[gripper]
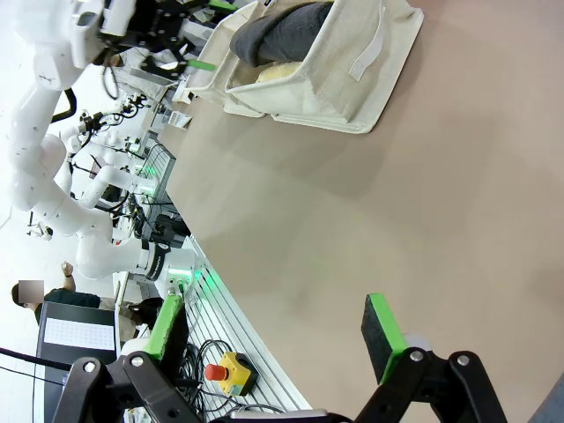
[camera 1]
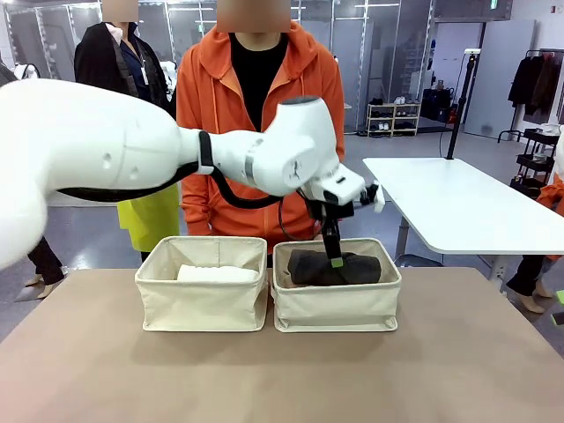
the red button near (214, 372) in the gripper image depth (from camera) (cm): 62.1
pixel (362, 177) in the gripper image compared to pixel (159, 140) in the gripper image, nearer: pixel (362, 177) in the gripper image
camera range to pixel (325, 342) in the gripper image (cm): 34.9
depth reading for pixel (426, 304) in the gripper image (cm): 26.6
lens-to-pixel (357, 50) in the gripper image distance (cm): 33.2
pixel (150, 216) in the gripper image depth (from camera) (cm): 203.1
